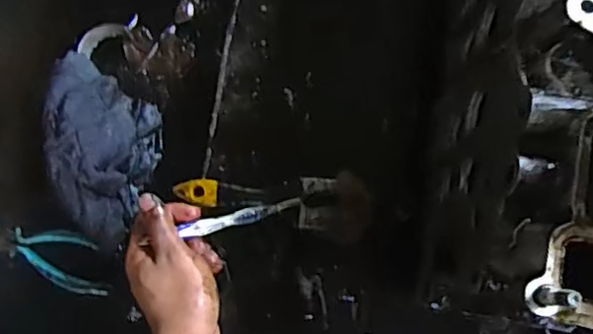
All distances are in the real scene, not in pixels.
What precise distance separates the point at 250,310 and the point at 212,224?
111 mm

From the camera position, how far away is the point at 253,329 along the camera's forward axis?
570 mm

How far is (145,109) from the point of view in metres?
0.579

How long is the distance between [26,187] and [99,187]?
0.095m

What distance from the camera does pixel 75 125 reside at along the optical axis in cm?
53.3

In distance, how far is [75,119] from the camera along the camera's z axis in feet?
1.758

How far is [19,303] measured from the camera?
557 millimetres

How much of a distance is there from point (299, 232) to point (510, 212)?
0.247 m

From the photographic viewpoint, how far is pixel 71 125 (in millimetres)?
532

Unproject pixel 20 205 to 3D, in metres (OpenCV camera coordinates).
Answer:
(-0.270, 0.037, 0.562)

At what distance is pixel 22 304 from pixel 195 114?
0.250 meters

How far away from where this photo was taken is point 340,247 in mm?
577

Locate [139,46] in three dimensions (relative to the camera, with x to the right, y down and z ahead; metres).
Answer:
(-0.156, -0.117, 0.590)

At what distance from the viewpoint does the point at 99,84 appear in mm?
551

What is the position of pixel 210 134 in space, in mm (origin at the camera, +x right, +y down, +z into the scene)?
(-86, -31, 587)

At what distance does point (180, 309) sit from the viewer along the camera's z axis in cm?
44.7

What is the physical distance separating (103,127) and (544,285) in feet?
1.272

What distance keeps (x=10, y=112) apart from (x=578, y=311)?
19.80 inches
